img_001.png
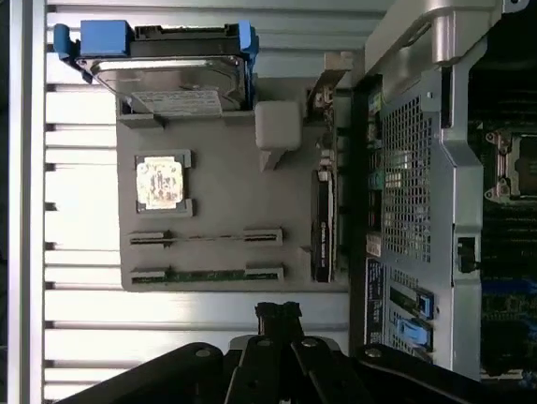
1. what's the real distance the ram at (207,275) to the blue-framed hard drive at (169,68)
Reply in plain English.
Straight-line distance, the ram at (207,275) to the blue-framed hard drive at (169,68): 20.6 cm.
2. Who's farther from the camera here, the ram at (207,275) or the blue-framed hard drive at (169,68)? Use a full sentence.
Between the blue-framed hard drive at (169,68) and the ram at (207,275), the one that lies farther from the camera is the ram.
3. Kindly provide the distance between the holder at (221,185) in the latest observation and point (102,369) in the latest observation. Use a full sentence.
The distance separating the holder at (221,185) in the latest observation and point (102,369) in the latest observation is roughly 22.2 cm.
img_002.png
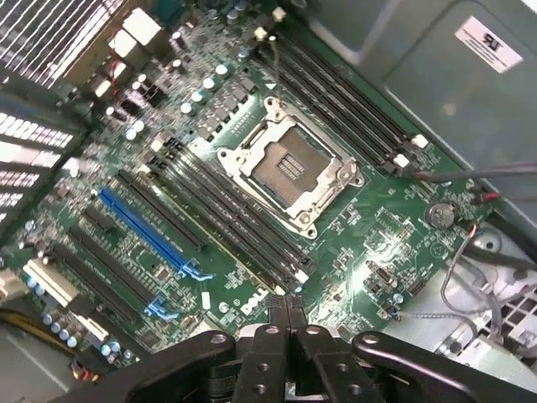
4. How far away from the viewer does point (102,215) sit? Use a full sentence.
Along the camera's viewing axis, point (102,215) is 27.1 cm out.
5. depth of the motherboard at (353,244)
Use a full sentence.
Seen from the camera, the motherboard at (353,244) lies at a depth of 26.7 cm.
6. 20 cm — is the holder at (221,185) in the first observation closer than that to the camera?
no
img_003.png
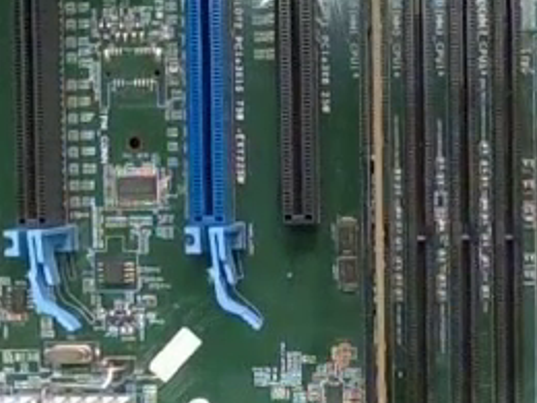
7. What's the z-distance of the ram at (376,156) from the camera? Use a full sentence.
The distance between the camera and the ram at (376,156) comes out to 19.1 cm.
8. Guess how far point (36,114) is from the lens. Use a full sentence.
Point (36,114) lies at roughly 19.9 cm from the camera.
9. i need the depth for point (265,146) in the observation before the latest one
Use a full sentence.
Measured from the camera, point (265,146) in the observation before the latest one is 26.4 cm away.
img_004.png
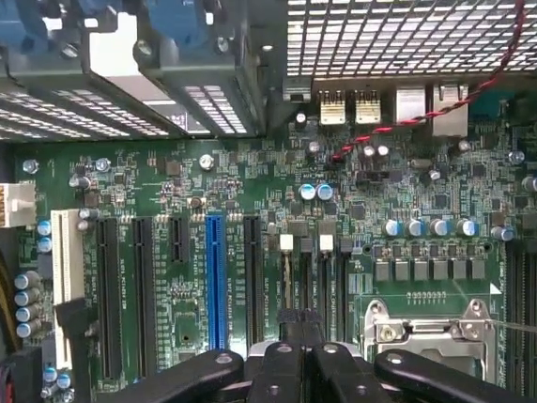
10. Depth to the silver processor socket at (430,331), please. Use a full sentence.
The silver processor socket at (430,331) is at a depth of 20.0 cm.
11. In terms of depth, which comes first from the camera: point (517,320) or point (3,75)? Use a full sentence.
Between point (517,320) and point (3,75), the one that comes first in depth is point (3,75).
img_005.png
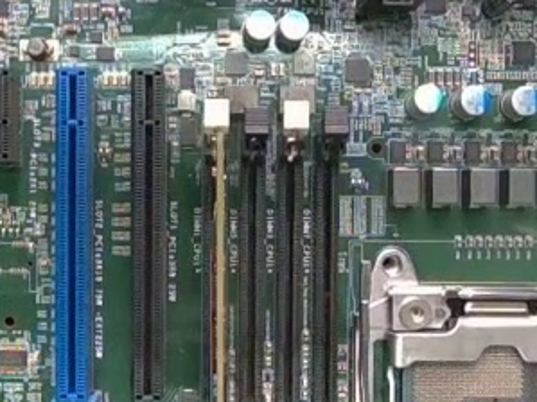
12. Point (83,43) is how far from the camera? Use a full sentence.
The z-distance from the camera to point (83,43) is 19.7 cm.
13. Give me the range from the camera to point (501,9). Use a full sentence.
The distance from the camera to point (501,9) is 20.2 cm.
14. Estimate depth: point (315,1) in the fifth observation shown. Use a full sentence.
From the lens, point (315,1) in the fifth observation shown is about 20.3 cm away.
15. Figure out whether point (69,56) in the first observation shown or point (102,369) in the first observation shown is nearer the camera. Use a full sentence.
Of point (102,369) in the first observation shown and point (69,56) in the first observation shown, the camera is closer to point (69,56) in the first observation shown.
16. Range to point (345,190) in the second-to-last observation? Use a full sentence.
Point (345,190) in the second-to-last observation is at a depth of 20.6 cm.
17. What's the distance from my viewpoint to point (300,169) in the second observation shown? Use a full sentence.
The depth at point (300,169) in the second observation shown is 26.6 cm.
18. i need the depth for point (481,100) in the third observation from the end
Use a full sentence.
Point (481,100) in the third observation from the end appears at a camera distance of 18.8 cm.
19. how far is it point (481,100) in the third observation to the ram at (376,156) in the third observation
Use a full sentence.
The 3D distance between point (481,100) in the third observation and the ram at (376,156) in the third observation comes to 2.8 cm.
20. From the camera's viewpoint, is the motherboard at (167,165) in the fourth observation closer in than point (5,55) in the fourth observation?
no
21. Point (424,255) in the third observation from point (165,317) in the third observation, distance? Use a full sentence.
Point (424,255) in the third observation and point (165,317) in the third observation are 6.4 cm apart.
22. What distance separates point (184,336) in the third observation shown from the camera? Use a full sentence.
Along the camera's viewing axis, point (184,336) in the third observation shown is 19.9 cm out.
